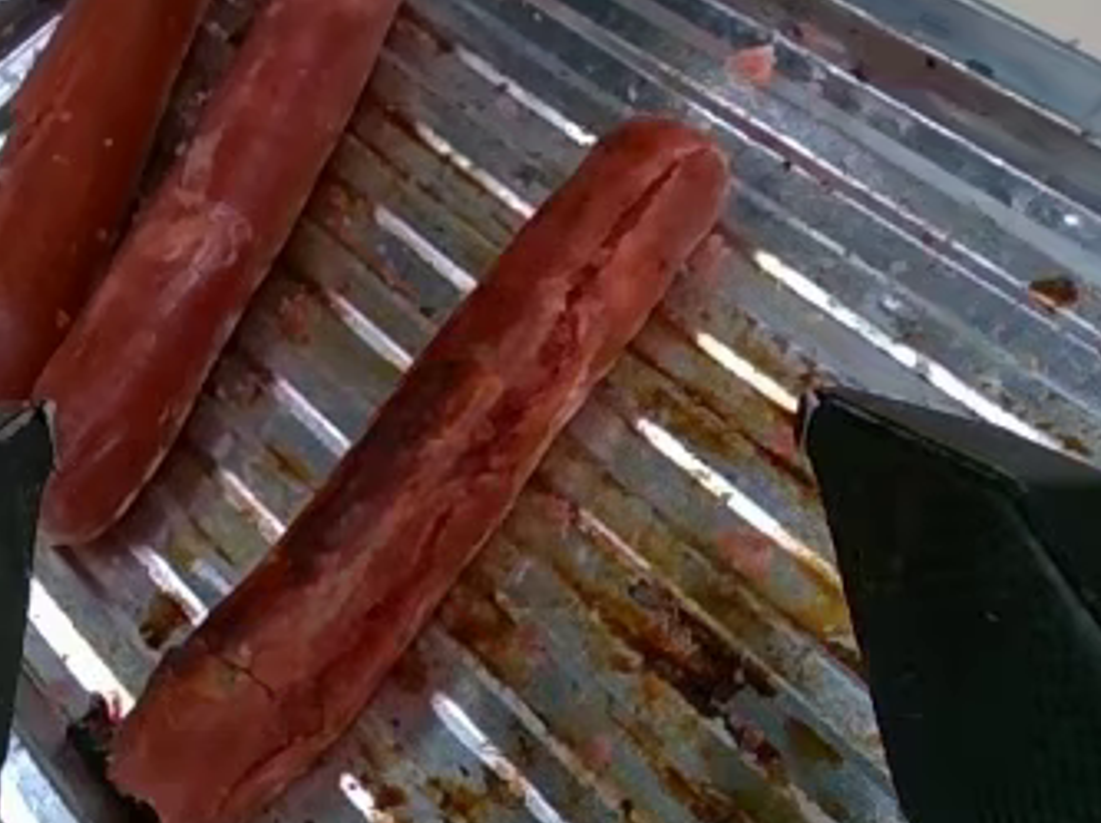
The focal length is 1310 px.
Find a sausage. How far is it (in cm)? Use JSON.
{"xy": [428, 467], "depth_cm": 12.7}
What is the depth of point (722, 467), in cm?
13.7
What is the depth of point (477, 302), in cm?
13.7
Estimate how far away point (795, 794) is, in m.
0.121
